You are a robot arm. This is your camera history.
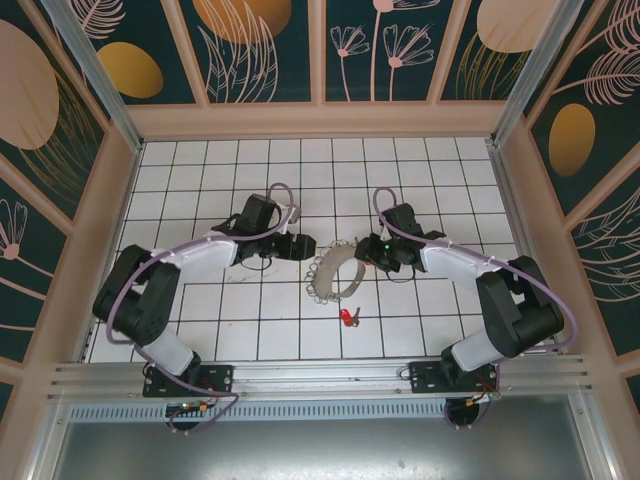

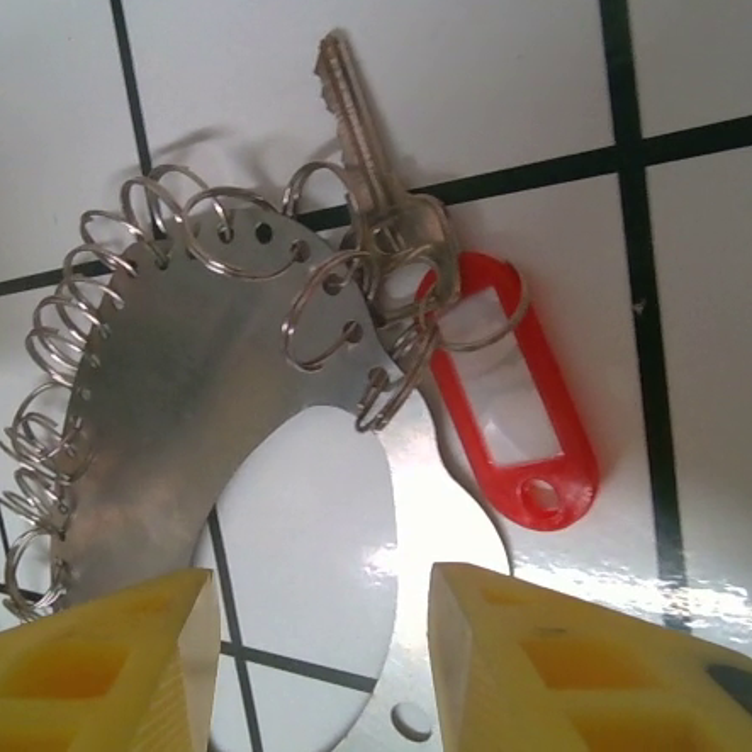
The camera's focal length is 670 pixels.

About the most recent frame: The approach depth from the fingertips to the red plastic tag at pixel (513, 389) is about 3.2 cm.
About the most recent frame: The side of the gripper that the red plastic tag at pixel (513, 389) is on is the right.
